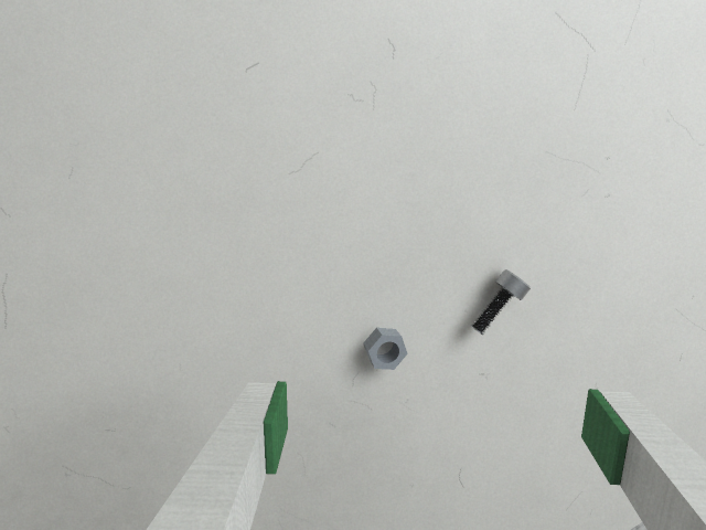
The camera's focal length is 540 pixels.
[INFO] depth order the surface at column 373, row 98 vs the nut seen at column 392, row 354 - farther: the nut seen at column 392, row 354
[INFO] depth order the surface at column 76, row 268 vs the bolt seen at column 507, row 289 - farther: the bolt seen at column 507, row 289
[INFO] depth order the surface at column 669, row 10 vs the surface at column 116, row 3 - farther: the surface at column 669, row 10
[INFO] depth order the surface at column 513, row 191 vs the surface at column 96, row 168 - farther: the surface at column 513, row 191
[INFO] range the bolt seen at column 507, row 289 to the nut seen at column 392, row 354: 47 millimetres
